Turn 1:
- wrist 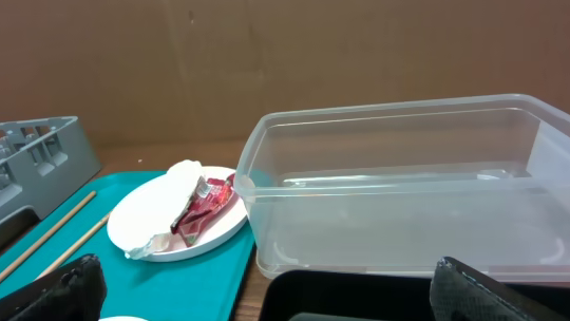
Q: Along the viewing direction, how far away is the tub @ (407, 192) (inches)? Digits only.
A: 10.9
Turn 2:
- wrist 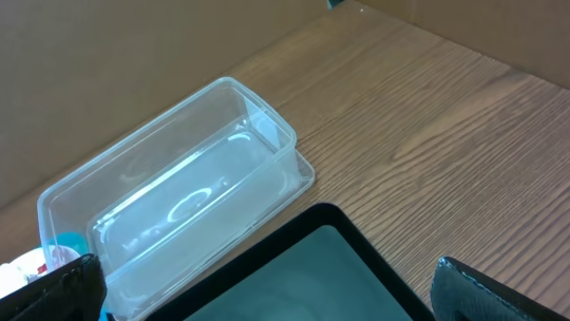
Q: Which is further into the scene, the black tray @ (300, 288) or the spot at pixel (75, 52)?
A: spot at pixel (75, 52)
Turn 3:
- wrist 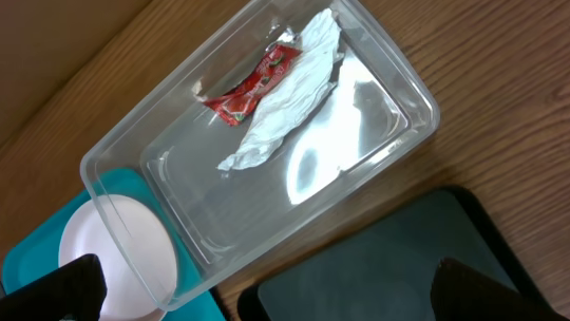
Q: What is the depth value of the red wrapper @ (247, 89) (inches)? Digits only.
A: 14.9
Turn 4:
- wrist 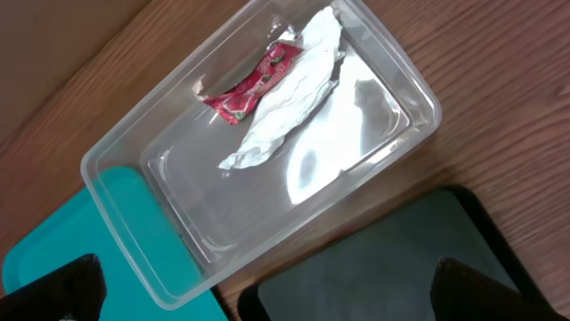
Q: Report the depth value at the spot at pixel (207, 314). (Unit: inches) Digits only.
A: 16.9
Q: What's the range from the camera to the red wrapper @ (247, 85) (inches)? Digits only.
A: 14.8
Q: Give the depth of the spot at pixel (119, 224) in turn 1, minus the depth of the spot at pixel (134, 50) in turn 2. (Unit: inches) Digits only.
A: -6.2
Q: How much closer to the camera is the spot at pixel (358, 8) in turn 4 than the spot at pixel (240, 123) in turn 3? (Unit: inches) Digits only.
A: 4.9
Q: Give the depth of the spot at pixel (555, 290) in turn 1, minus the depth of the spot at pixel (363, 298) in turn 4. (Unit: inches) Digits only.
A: -5.4
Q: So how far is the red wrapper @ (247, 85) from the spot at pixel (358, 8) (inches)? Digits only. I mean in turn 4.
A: 5.7
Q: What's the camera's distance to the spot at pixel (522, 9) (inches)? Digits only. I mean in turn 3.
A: 13.6
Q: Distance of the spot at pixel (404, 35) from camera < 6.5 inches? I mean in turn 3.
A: no
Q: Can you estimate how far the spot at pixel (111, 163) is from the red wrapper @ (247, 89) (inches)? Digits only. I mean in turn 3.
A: 7.2
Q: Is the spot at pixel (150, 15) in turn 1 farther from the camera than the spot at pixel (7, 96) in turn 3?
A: yes
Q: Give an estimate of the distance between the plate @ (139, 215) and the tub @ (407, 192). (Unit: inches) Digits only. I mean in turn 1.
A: 12.6
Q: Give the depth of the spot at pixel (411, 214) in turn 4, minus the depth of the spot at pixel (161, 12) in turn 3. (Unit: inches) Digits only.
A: -2.9
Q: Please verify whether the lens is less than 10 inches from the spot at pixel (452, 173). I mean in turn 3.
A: no
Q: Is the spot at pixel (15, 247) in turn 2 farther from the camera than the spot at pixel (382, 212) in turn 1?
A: yes
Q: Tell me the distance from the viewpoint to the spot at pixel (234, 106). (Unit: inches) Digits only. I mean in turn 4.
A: 15.3
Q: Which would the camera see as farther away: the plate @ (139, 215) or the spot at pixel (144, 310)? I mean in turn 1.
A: plate @ (139, 215)
